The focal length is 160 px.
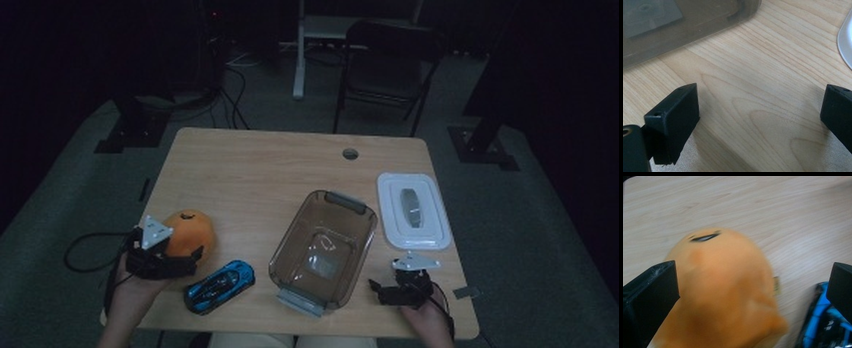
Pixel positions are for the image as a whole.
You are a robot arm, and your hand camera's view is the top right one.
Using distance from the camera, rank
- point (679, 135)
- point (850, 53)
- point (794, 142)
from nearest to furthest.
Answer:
point (679, 135) → point (794, 142) → point (850, 53)

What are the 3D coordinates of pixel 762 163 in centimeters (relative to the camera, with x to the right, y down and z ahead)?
(1.4, 4.4, 8.7)

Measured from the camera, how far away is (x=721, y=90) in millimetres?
110

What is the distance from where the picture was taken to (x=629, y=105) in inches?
4.24

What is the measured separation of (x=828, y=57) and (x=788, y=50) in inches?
1.22

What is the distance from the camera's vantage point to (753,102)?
4.12 inches

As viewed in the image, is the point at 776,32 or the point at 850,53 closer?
the point at 850,53

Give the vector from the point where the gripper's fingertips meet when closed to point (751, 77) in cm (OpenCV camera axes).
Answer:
(-0.4, -1.2, 0.2)

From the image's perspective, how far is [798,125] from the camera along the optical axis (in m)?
0.096

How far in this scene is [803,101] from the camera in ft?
0.339

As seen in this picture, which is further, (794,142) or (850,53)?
(850,53)

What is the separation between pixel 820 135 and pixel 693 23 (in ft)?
0.441

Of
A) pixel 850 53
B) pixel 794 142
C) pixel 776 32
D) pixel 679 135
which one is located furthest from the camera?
pixel 776 32

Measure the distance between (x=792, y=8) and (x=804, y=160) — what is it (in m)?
0.134

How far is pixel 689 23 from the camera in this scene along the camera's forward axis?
14.2cm

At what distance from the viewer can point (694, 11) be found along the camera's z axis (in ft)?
0.493

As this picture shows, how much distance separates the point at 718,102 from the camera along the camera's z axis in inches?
4.15

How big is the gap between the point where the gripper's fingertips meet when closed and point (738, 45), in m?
0.045

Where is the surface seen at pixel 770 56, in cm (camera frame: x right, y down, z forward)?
(2.6, -2.3, 12.2)

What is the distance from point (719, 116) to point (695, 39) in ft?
0.233

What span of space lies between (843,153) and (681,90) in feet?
0.320

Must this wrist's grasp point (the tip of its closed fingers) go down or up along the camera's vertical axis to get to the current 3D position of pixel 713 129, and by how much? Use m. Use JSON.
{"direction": "down", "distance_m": 0.021}

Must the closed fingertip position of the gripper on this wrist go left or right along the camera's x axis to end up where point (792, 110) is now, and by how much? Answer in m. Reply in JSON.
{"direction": "right", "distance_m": 0.022}

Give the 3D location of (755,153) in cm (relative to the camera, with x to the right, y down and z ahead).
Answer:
(1.0, 3.9, 9.0)

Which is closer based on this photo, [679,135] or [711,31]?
[679,135]

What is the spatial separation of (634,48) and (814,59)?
147 mm

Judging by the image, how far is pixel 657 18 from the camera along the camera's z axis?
0.147 meters
